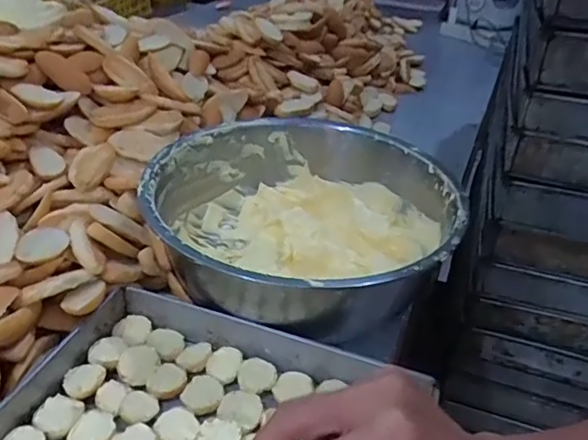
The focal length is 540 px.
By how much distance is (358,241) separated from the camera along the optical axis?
2.440 feet

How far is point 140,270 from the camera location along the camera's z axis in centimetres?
64.1

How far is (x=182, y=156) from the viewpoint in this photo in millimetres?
721

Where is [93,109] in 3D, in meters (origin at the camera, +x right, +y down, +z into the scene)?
(-0.285, -0.157, 0.766)

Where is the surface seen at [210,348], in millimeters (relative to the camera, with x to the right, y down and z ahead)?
(-91, 141, 590)

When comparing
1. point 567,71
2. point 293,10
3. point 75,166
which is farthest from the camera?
point 293,10

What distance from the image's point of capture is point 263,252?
28.55 inches

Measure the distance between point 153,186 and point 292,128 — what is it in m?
0.257

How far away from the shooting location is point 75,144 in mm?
734

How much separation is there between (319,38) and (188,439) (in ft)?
2.960

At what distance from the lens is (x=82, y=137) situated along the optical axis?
2.403ft

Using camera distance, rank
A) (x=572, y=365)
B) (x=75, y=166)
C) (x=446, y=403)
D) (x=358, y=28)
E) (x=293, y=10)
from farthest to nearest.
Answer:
(x=358, y=28) → (x=293, y=10) → (x=446, y=403) → (x=572, y=365) → (x=75, y=166)

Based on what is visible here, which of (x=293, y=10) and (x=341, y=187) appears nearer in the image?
(x=341, y=187)

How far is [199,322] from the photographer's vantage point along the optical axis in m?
0.591

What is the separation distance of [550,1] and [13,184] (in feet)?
2.162

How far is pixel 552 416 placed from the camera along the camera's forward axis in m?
0.844

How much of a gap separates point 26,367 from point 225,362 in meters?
0.193

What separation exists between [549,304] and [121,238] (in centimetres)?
57.0

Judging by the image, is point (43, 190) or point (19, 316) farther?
point (43, 190)

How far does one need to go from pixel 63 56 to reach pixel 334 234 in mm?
459

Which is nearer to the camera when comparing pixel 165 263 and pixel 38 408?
pixel 38 408

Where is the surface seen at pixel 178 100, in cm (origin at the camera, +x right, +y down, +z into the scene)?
(-17.9, -18.5, 83.1)

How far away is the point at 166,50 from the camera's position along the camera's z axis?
2.824 feet
